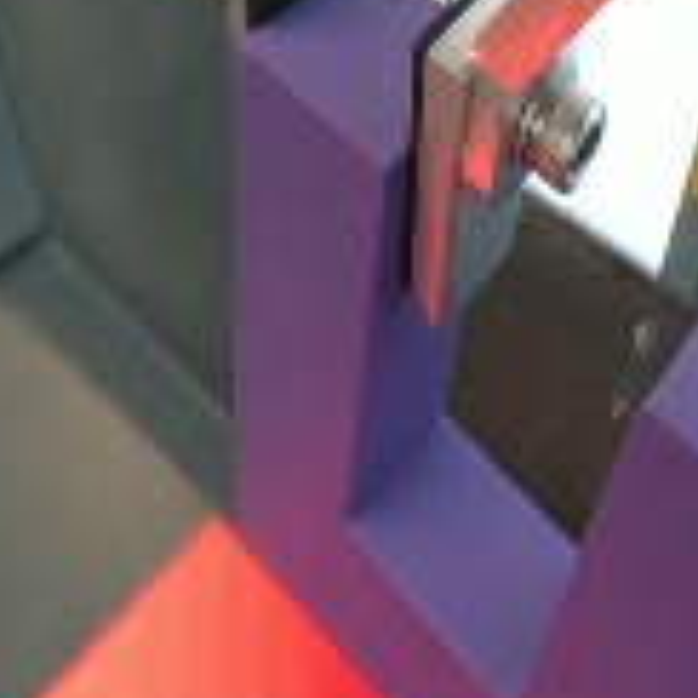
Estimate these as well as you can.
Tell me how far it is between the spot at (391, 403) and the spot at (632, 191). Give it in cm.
21.0 cm

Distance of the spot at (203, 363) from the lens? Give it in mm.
445 mm

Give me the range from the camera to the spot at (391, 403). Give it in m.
0.166 m

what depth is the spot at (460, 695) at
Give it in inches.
6.7 in

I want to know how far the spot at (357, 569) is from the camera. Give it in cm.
17.8 cm

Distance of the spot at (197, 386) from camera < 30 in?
yes

